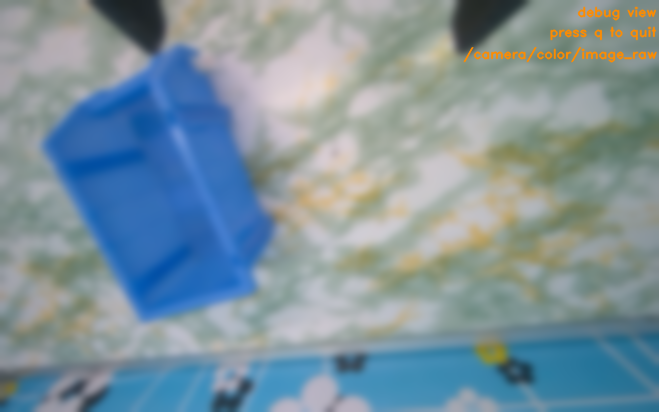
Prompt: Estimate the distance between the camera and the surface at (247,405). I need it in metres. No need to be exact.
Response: 0.43

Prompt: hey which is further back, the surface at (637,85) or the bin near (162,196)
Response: bin near (162,196)

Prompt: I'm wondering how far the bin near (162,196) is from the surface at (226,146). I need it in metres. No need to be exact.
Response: 0.13

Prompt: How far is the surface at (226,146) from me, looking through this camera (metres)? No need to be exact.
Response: 0.34

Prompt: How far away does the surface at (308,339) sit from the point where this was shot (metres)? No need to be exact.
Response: 0.44

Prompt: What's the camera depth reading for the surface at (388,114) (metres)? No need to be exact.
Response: 0.33

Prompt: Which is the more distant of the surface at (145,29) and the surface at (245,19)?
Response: surface at (245,19)

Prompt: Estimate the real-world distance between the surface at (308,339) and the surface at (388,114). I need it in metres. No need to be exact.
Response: 0.31

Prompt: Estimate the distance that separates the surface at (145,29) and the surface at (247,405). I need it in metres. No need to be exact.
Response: 0.48

